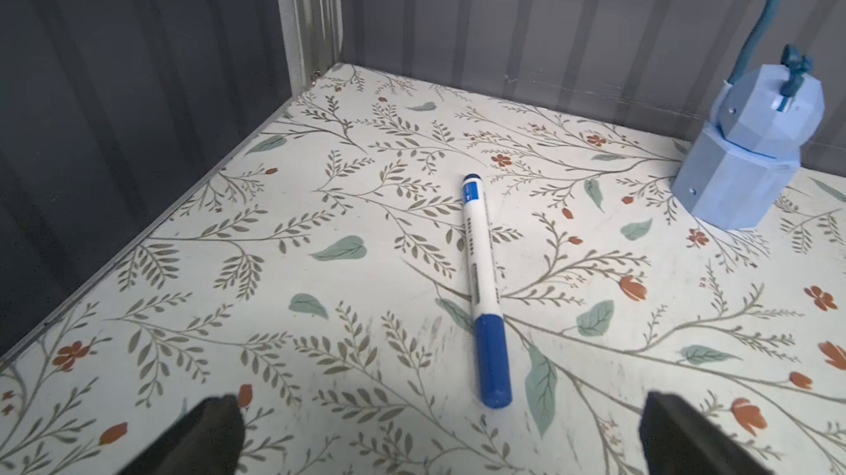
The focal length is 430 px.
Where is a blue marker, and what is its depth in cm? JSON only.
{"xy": [488, 314], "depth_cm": 21.4}
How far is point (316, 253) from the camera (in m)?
0.25
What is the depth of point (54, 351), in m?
0.20
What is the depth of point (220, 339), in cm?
20.8
